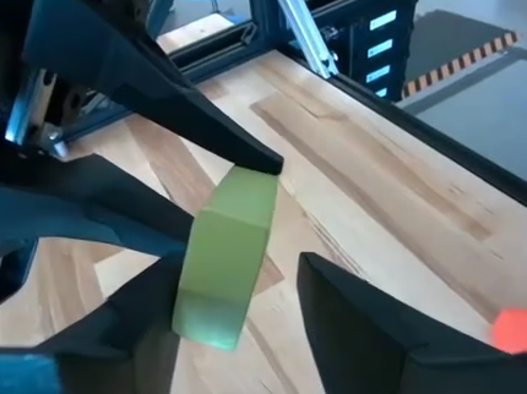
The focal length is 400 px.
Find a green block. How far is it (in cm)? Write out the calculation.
Location: (231, 228)
Edge pixels: (188, 246), (260, 265)
Span in the image = sqrt((260 - 188)^2 + (265 - 246)^2) = 74 px
True span: about 1.7 cm
Distance from the camera = focal length * true span / span in the image = 400 * 1.7 / 74 = 9.2 cm
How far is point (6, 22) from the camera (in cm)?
11.8
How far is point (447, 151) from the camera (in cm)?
34.3
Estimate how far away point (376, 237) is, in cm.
30.1
